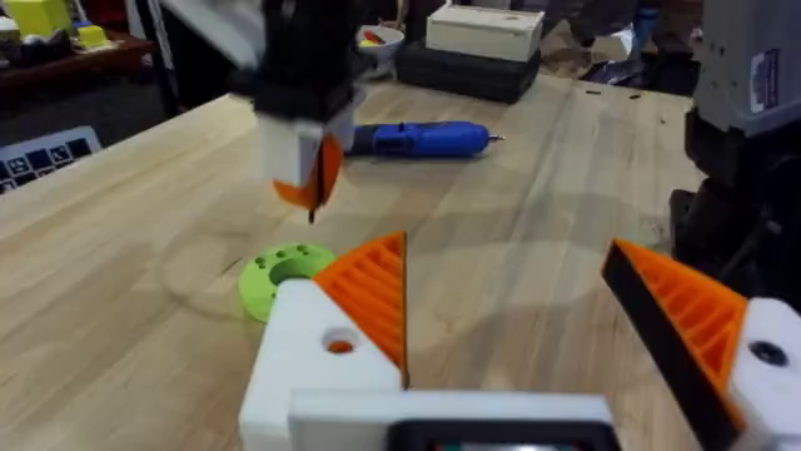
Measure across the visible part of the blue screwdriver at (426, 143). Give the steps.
True size ≈ 4.4 cm
Edges: (426, 123), (426, 157)
Size in the image = 157 - 123 = 34 px
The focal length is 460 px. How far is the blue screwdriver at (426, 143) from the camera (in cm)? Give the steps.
Distance from the camera = focal length × true size / size in the image = 460 × 4.4 / 34 = 59.5 cm
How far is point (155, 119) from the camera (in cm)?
283.7
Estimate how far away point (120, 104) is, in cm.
301.5
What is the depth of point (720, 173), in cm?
38.6
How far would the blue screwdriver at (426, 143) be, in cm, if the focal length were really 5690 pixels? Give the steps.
Distance from the camera = focal length × true size / size in the image = 5690 × 4.4 / 34 = 736.4 cm
